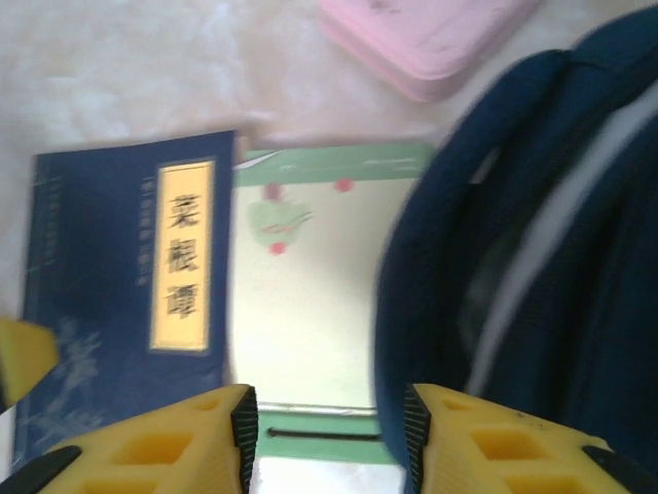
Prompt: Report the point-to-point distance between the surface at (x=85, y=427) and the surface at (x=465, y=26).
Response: The straight-line distance between the surface at (x=85, y=427) and the surface at (x=465, y=26) is 266 mm.

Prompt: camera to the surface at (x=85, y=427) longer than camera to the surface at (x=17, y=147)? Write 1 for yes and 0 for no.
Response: 0

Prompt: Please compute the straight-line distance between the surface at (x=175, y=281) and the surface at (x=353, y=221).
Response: The distance from the surface at (x=175, y=281) to the surface at (x=353, y=221) is 100 mm.

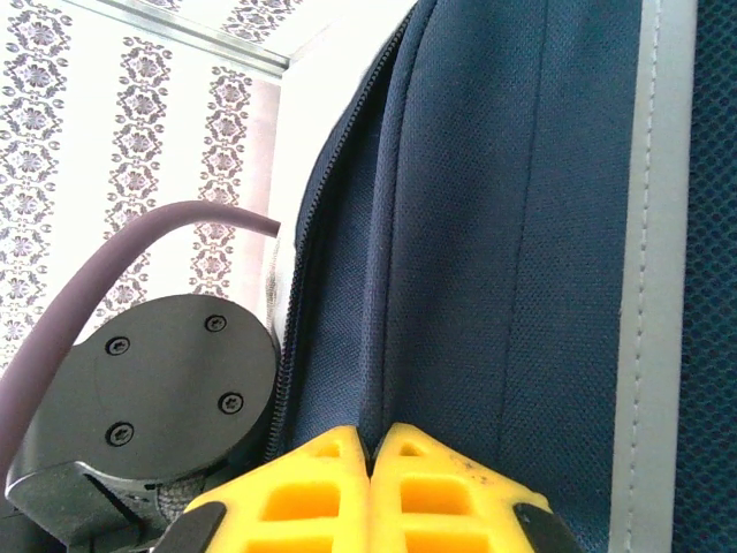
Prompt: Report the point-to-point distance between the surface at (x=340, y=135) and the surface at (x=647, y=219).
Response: The straight-line distance between the surface at (x=340, y=135) and the surface at (x=647, y=219) is 76 mm.

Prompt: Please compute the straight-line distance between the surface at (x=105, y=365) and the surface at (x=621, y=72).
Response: The distance from the surface at (x=105, y=365) to the surface at (x=621, y=72) is 152 mm.

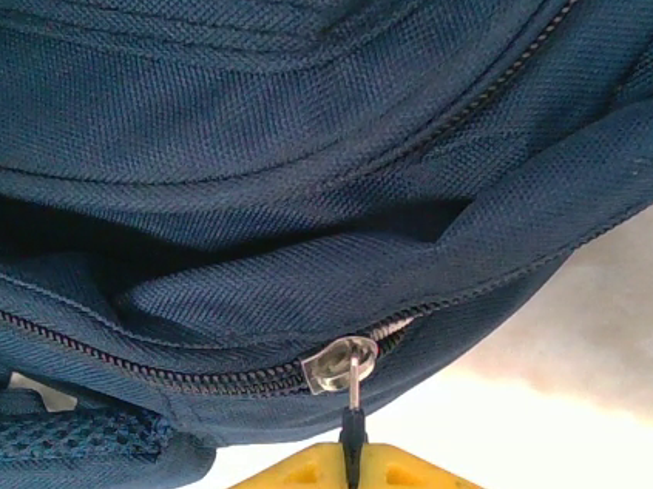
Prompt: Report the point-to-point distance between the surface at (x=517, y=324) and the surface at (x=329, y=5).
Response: The straight-line distance between the surface at (x=517, y=324) and the surface at (x=329, y=5) is 120 mm.

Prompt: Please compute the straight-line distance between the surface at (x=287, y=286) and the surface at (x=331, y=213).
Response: The distance from the surface at (x=287, y=286) to the surface at (x=331, y=213) is 14 mm.

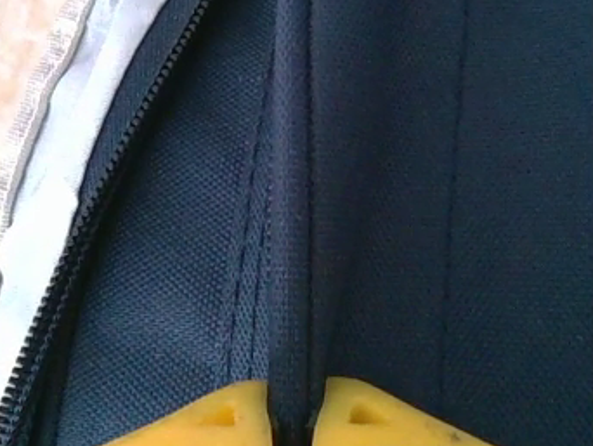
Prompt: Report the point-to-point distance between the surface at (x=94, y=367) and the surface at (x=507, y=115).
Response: The straight-line distance between the surface at (x=94, y=367) and the surface at (x=507, y=115) is 83 mm.

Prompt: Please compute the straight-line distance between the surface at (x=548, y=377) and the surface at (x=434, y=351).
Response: The distance from the surface at (x=548, y=377) to the surface at (x=434, y=351) is 21 mm.

